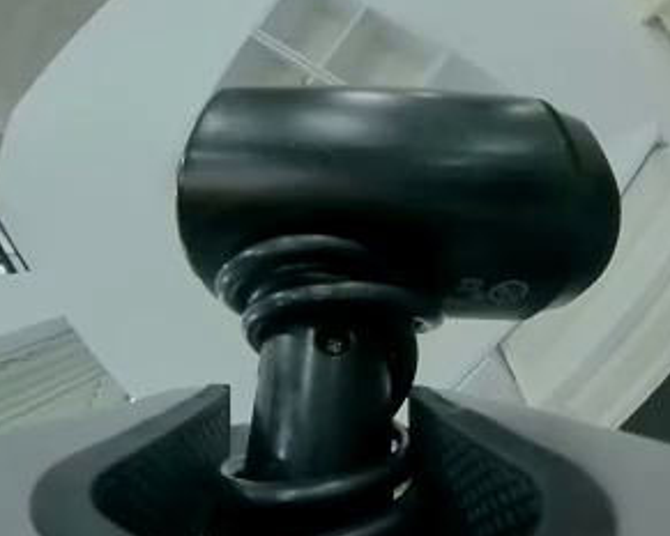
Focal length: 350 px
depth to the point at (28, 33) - 254.9 centimeters
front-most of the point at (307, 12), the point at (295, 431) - the point at (295, 431)
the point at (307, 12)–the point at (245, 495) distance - 151.1 centimeters
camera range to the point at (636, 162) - 56.2 centimeters
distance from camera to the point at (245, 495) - 8.5 centimeters
